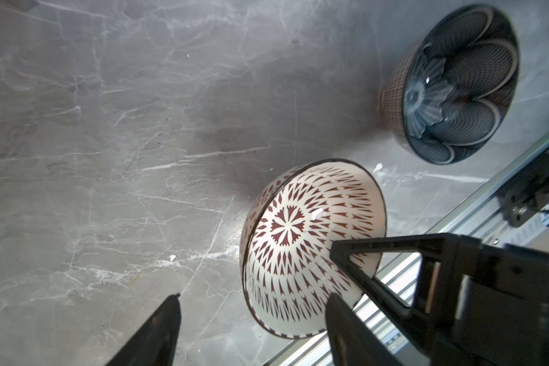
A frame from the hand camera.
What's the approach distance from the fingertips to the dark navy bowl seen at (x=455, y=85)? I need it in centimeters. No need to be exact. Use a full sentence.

The fingertips would come level with the dark navy bowl seen at (x=455, y=85) after a forward move of 17 cm.

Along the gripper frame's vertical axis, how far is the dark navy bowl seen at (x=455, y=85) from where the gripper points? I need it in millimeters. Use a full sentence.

The TCP, moving up or down in the gripper frame to center on the dark navy bowl seen at (x=455, y=85), needs to go 76 mm up.

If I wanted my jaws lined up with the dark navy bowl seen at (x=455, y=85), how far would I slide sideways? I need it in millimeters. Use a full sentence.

I need to move sideways to line up with the dark navy bowl seen at (x=455, y=85), and the move is 200 mm right.

